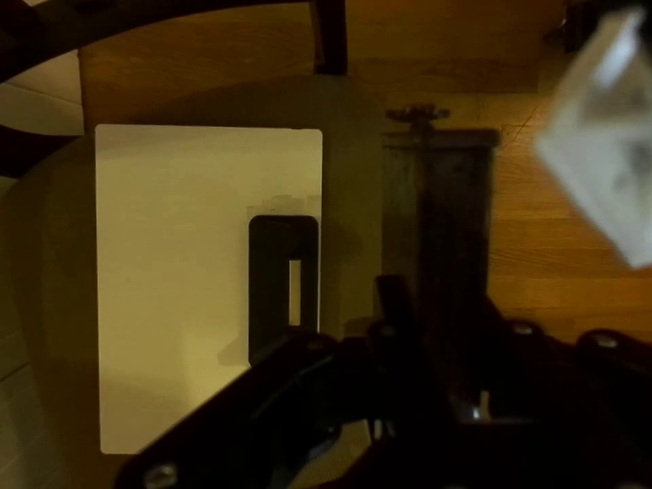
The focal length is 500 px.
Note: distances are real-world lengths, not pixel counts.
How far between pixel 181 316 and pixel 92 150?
0.17 m

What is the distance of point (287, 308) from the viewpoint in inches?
17.08

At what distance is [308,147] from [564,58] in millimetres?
667

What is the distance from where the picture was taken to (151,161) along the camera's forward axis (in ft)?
1.43

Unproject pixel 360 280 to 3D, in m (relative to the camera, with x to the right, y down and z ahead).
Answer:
(0.032, 0.032, 0.449)

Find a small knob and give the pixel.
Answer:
[418, 114]

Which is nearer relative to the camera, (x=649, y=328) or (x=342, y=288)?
(x=342, y=288)

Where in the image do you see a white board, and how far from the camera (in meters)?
(174,271), 0.444 meters

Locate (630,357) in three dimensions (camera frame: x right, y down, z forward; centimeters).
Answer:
(6.9, 2.6, 11.1)

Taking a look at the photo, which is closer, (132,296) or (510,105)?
(132,296)

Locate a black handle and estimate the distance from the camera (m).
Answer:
(268, 284), 0.430 m

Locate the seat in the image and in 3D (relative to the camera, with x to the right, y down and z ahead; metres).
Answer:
(351, 176), at (0.023, -0.061, 0.442)

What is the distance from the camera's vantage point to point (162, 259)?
0.44 meters

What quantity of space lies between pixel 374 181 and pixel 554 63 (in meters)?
0.62

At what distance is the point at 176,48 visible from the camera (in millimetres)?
871

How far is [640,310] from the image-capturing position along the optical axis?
947 mm

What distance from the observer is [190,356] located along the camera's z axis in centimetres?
45.1

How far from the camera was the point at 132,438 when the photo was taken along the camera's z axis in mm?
459

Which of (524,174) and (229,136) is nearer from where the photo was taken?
(229,136)

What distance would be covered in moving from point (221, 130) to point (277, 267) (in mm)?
129

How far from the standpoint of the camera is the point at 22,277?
47.1 centimetres
